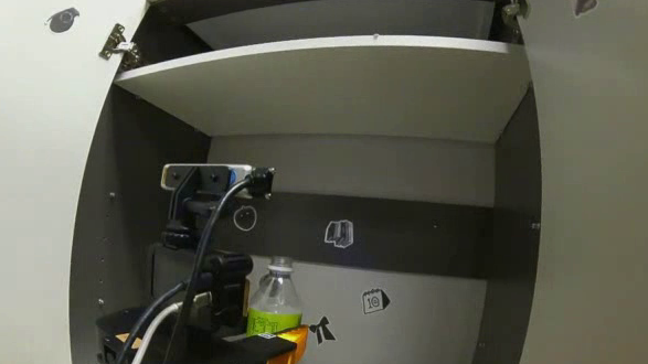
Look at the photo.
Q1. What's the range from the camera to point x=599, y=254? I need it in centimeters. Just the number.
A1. 13.8

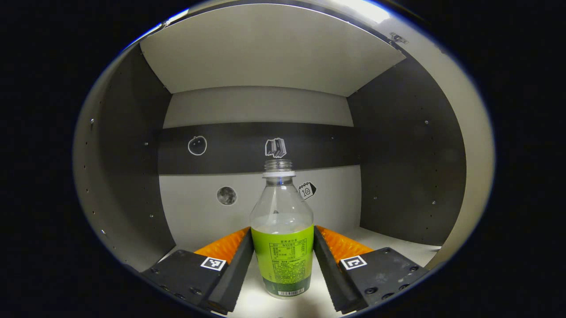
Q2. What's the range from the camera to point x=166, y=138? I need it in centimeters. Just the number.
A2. 23.3

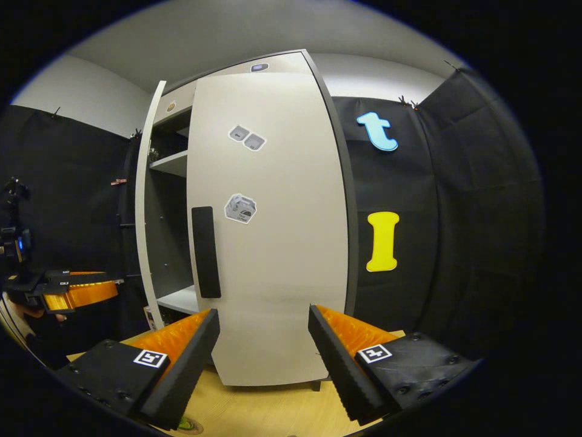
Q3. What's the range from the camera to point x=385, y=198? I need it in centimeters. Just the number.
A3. 83.1

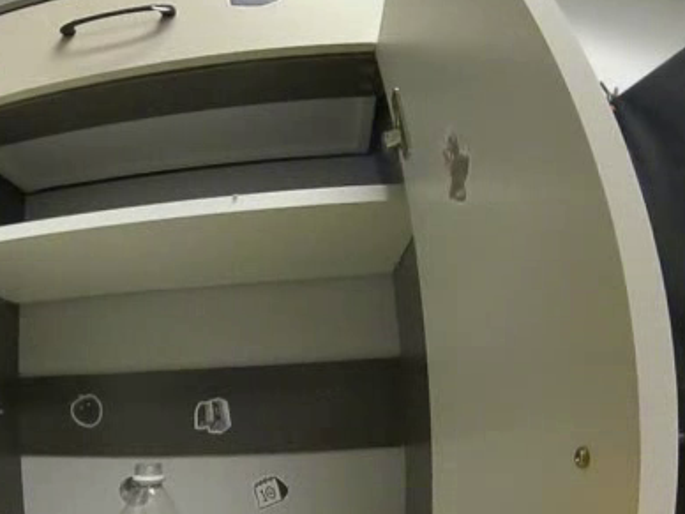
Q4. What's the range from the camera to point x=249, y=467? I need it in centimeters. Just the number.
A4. 57.6

